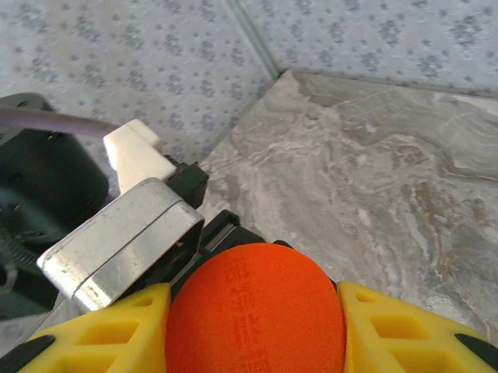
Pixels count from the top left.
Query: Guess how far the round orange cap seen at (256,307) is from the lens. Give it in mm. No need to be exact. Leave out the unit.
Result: 77
